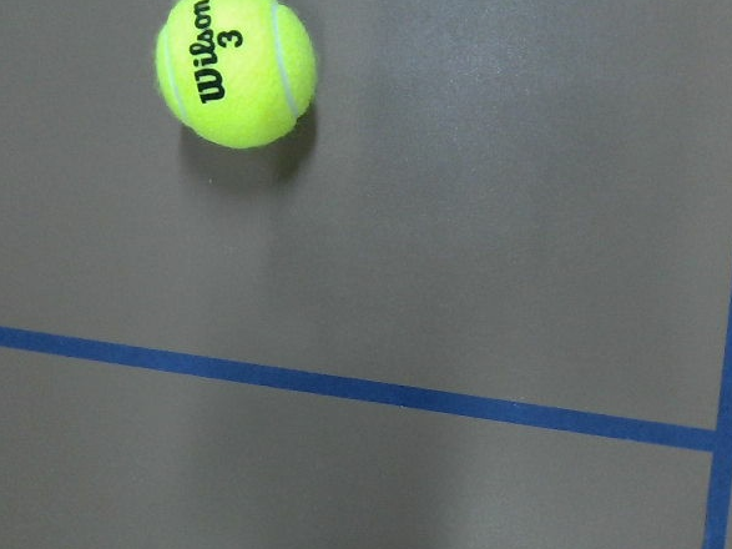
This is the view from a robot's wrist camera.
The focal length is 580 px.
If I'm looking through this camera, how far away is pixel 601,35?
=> around 27.6 centimetres
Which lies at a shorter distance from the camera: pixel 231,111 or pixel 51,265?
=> pixel 231,111
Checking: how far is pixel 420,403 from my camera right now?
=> around 27.7 centimetres
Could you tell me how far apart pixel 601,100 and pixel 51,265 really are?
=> around 28.7 centimetres
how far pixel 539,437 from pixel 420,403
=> around 5.8 centimetres
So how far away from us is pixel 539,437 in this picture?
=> around 27.0 centimetres
